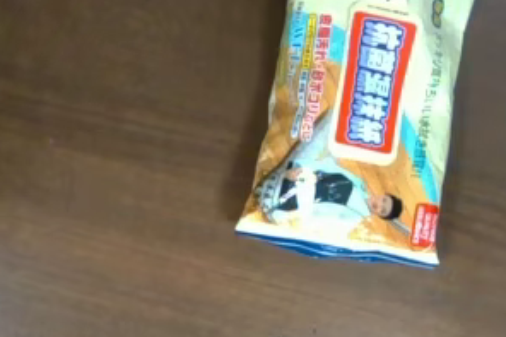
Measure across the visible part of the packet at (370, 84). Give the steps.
True span ≈ 11.7 cm
Edges: (277, 67), (452, 100)
Span in the image = √((452 − 277)² + (100 − 67)²) = 178 px
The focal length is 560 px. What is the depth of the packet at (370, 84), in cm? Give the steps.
Depth = focal length × true span / span in the image = 560 × 11.7 / 178 = 36.8 cm
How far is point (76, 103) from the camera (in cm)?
37.7
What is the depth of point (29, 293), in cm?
37.7
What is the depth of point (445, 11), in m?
0.361
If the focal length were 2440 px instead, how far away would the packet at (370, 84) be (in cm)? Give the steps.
Depth = focal length × true span / span in the image = 2440 × 11.7 / 178 = 160.4 cm
